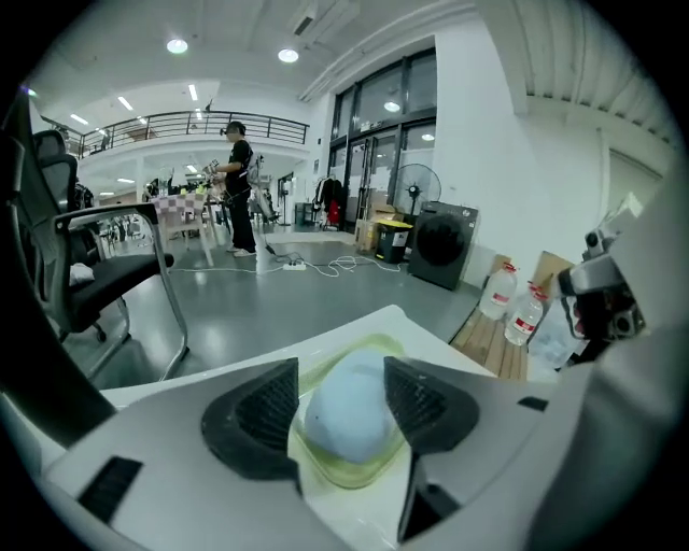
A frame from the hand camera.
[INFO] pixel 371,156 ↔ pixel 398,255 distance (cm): 286
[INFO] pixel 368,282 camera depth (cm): 163
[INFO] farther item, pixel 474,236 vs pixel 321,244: pixel 321,244
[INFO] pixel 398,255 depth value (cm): 227
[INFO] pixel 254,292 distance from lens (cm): 122
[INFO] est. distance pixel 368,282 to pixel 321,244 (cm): 154
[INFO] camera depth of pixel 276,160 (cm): 515
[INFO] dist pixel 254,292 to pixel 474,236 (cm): 214
